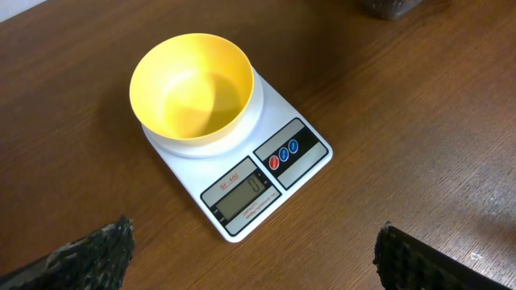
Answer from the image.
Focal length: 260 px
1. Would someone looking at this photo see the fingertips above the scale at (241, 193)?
No.
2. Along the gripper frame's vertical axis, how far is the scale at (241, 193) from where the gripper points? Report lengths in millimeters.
Down by 95mm.
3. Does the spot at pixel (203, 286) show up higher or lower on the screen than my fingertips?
Lower.
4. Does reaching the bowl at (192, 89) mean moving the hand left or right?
Left.
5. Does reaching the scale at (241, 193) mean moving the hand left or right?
Left.
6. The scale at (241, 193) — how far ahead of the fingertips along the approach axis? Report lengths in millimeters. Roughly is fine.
About 154mm.
